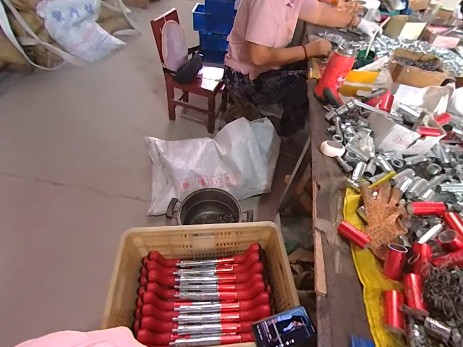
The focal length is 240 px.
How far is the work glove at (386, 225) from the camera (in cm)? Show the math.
Edge pixels: (381, 184), (384, 259)
Real span ≈ 16.7 cm
Span in the image = sqrt((384 - 381)^2 + (259 - 184)^2) = 75 px
Depth = focal length * real span / span in the image = 240 * 16.7 / 75 = 53.4 cm
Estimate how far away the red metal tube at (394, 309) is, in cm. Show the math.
Edge pixels: (394, 290), (394, 332)
Real span ≈ 7.4 cm
Span in the image = 332 - 290 = 42 px
Depth = focal length * real span / span in the image = 240 * 7.4 / 42 = 42.3 cm
